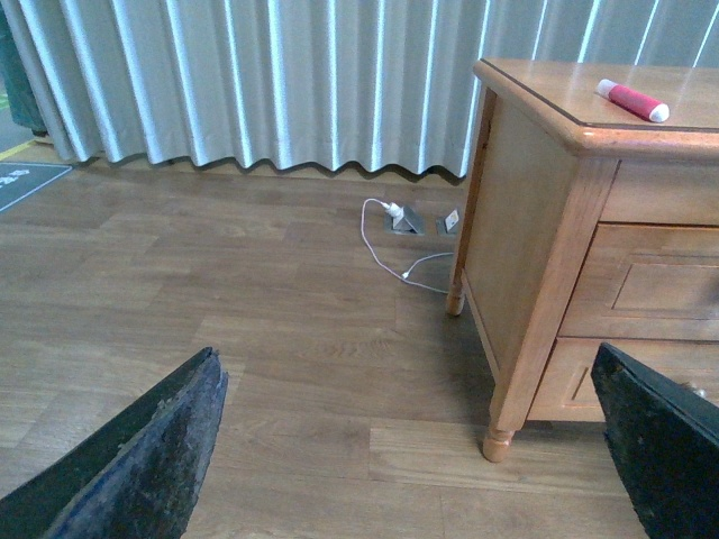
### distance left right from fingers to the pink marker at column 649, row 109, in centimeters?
right by 25.2 cm

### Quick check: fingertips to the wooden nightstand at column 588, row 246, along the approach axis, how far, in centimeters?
around 33.1 cm

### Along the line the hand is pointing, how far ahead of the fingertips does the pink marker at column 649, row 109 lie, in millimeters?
around 342 mm

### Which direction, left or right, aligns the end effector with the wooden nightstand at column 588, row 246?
right

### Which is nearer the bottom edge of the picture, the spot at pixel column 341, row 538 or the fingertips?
the spot at pixel column 341, row 538

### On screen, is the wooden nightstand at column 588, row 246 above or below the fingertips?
above

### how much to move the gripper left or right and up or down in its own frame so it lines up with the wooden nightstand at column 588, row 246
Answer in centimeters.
right by 22.5 cm, down by 13.5 cm

